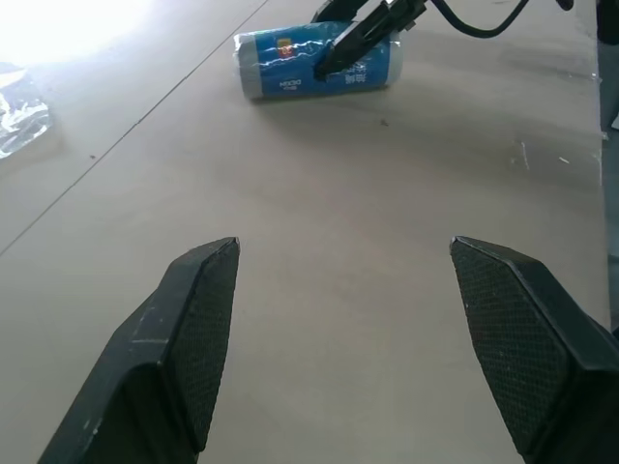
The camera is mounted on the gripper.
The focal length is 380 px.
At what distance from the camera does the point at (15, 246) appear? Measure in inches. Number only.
10.4
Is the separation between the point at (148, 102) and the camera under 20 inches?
yes
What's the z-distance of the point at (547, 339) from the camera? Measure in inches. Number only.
2.4
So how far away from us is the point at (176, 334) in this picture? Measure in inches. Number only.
2.4
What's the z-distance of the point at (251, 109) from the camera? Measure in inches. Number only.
13.7
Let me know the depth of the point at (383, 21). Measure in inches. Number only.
11.5
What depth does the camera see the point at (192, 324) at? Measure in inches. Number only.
2.6
